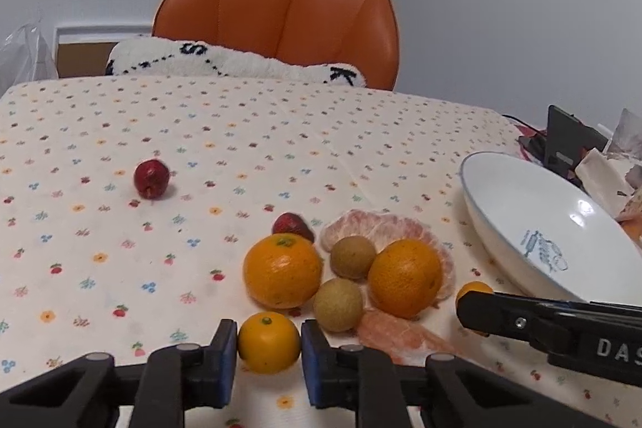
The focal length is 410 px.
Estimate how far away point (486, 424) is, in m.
0.059
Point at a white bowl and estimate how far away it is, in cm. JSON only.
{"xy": [548, 235], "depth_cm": 31.6}
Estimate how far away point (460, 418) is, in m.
0.064
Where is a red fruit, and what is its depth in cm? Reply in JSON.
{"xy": [150, 177], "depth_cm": 25.4}
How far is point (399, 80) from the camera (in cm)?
160.1
